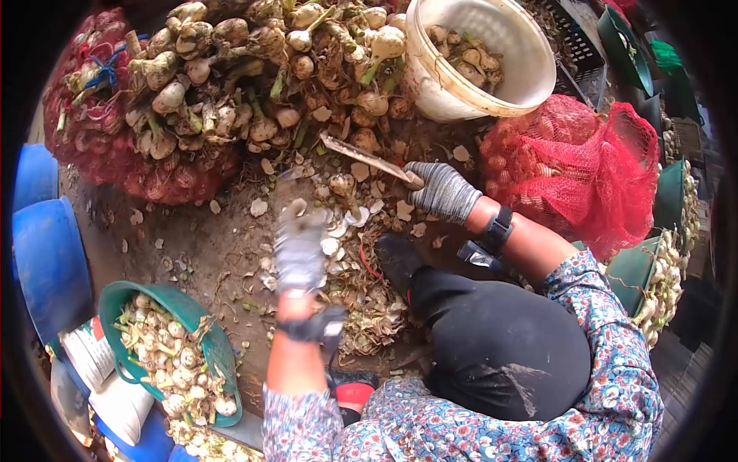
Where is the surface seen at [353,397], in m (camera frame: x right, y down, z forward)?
(-0.045, 0.417, 0.507)

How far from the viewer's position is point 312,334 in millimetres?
300

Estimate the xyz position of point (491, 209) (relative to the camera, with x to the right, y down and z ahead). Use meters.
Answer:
(0.168, -0.036, 0.298)

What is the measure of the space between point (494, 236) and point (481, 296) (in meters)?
0.097

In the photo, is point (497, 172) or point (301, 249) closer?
point (301, 249)

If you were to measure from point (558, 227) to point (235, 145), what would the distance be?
0.662 m

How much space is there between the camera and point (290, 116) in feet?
1.231

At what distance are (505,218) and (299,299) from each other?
29.9 cm

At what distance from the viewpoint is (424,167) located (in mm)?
326

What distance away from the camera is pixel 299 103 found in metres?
0.391

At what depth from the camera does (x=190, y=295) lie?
20.10 inches

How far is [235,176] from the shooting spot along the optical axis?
1.486 ft

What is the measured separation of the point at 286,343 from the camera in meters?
0.277

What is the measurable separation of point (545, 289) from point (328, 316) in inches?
12.37

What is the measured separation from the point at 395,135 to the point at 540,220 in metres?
0.354

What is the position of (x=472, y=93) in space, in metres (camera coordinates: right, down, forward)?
(0.135, -0.189, 0.252)

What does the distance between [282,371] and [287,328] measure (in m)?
0.064

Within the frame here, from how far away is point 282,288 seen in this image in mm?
300

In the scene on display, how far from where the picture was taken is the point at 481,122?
1.581 ft
